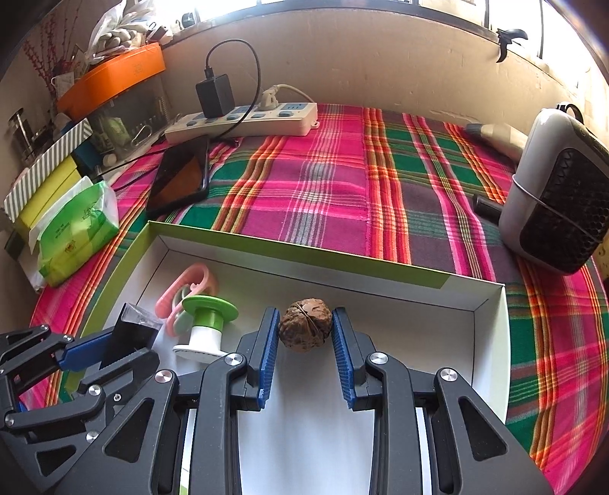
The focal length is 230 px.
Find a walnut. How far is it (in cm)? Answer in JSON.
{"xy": [305, 324], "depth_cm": 10.5}
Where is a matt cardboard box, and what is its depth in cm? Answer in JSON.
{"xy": [491, 343], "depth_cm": 9.0}
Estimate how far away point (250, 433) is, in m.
0.096
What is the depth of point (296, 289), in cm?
14.4
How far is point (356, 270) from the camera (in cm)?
12.3
